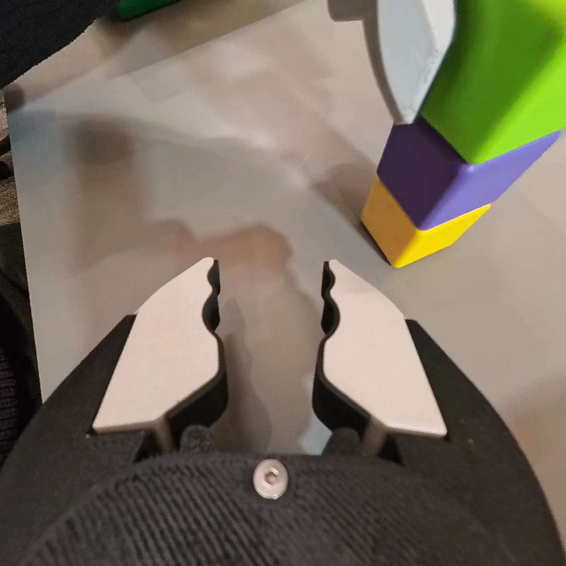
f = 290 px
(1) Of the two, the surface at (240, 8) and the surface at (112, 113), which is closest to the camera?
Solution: The surface at (112, 113).
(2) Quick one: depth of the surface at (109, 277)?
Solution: About 7.1 inches.
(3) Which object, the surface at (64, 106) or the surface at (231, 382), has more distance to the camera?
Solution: The surface at (64, 106).
